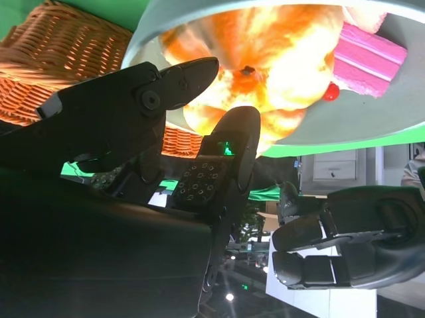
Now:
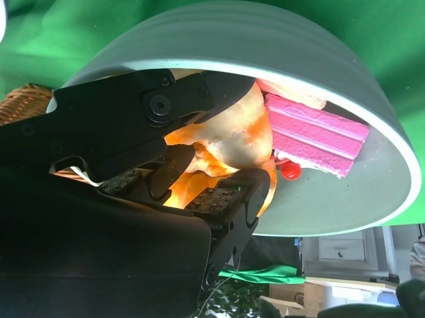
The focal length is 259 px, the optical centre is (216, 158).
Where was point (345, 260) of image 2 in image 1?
[337, 179]
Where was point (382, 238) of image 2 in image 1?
[373, 159]
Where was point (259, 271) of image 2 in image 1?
[262, 191]
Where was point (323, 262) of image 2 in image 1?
[316, 182]
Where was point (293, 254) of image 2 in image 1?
[292, 175]
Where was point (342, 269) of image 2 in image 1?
[334, 187]
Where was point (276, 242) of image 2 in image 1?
[277, 164]
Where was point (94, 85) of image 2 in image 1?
on the gripper
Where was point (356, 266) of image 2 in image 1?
[346, 184]
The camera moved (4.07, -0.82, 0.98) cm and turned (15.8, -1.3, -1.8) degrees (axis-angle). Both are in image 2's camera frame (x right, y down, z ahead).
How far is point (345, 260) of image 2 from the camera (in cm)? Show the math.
In image 1: (337, 179)
Lens distortion: small
With the camera's turn undone = (337, 179) rotated by (-15.8, 1.3, 1.8) degrees = (351, 260)
Parallax in x = 351 - 345 = 6 px, too small to triangulate
Depth by eye ≈ 188.7 cm
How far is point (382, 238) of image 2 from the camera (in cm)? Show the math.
In image 1: (373, 159)
Lens distortion: small
With the camera's turn undone = (373, 159) rotated by (-15.8, 1.3, 1.8) degrees = (387, 238)
Parallax in x = 387 - 382 = 5 px, too small to triangulate
Depth by eye ≈ 176.7 cm
